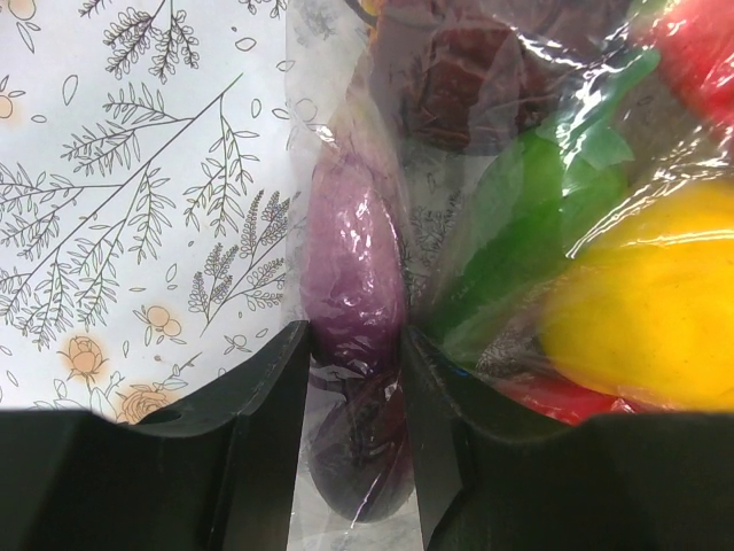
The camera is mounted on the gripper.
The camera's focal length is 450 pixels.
Between the spot at (201,251) and the spot at (516,324), which is nearer the lens?
Answer:
the spot at (516,324)
Roughly how far is the spot at (516,324) from the spot at (201,251) in the actual scene (cm)?
Answer:
12.2cm
Judging from the image, how far is the spot at (40,153) from the spot at (36,348) (cm)?
Answer:
9.0cm
how far is it the spot at (346,355) to the spot at (705,293)
[cm]
Answer:
9.6cm
